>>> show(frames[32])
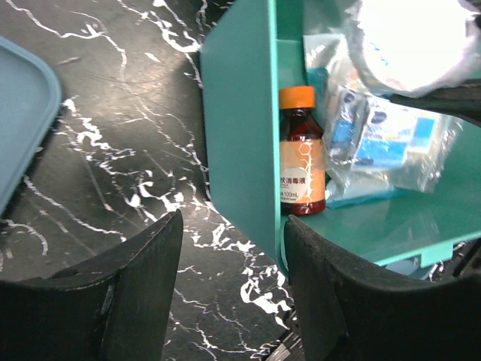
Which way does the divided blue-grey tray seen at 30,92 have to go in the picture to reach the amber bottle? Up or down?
Down.
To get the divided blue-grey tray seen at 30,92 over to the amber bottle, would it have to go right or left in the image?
Right.
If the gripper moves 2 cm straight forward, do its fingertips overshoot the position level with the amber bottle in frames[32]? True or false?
False.
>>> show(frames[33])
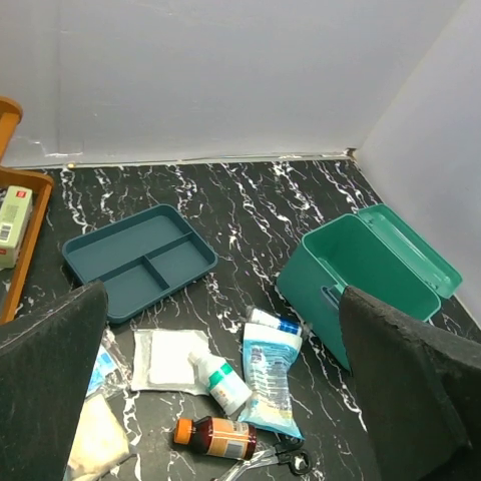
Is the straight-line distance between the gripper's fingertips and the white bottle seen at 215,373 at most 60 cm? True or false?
True.
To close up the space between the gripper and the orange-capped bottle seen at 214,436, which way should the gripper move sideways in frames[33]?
Left.
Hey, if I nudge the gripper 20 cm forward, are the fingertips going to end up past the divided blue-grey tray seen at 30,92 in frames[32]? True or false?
True.
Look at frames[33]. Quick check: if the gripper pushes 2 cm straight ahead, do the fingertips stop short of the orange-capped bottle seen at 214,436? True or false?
True.
